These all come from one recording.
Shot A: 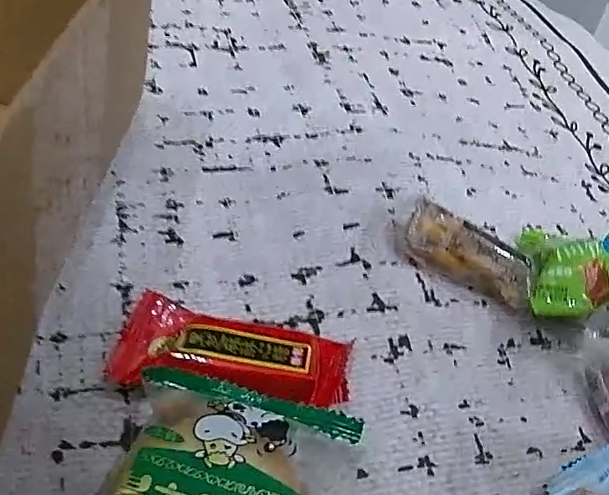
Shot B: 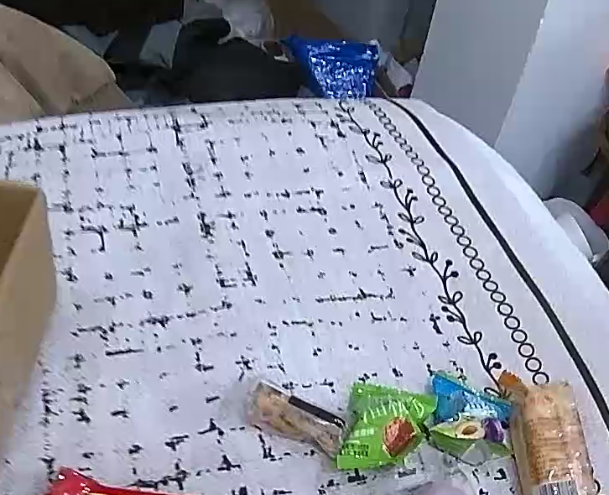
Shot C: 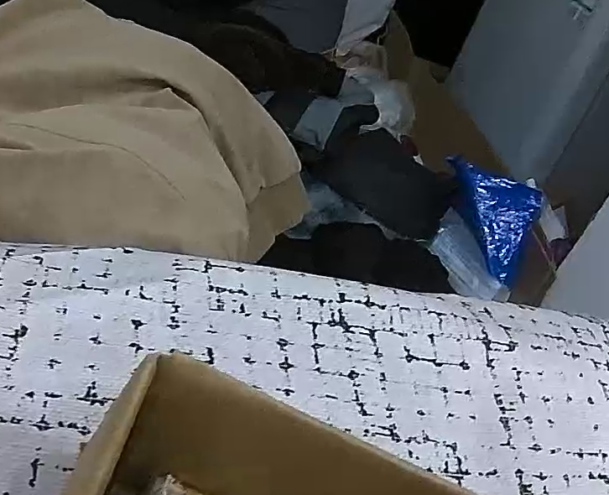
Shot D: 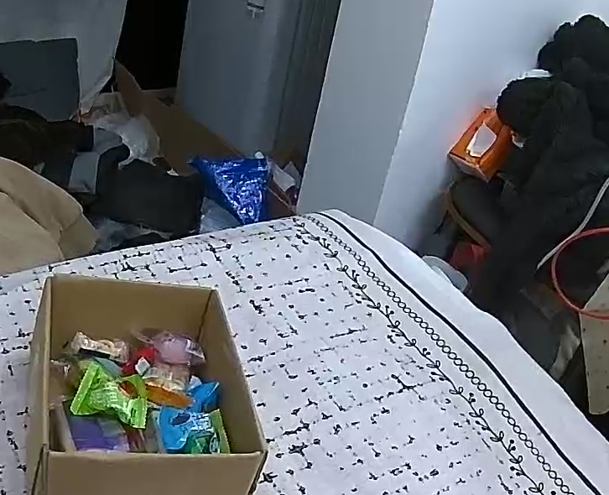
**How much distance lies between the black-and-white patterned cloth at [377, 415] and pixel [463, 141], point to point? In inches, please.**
Around 34in

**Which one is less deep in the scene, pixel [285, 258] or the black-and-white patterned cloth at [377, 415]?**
The black-and-white patterned cloth at [377, 415]

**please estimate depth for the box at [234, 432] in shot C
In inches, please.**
Around 9in

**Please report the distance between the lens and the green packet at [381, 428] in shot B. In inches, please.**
Around 11in

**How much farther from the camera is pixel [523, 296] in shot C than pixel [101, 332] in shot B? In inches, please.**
31in

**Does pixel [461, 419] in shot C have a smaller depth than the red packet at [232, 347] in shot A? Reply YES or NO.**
NO

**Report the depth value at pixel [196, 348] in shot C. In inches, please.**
Around 14in

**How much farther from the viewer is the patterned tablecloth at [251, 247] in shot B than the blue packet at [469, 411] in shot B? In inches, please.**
Around 4in

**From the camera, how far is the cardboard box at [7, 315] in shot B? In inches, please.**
Around 9in

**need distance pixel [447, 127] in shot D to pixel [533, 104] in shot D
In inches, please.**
Around 8in

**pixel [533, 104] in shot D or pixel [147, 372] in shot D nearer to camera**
Pixel [147, 372] in shot D

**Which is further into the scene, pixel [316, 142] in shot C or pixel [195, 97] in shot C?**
Pixel [316, 142] in shot C

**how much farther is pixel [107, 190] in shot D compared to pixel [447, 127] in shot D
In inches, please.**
Around 14in

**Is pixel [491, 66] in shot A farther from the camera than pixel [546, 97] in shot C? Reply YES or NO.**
NO

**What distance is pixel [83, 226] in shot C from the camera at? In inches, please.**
Around 19in

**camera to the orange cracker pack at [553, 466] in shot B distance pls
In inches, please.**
Around 12in

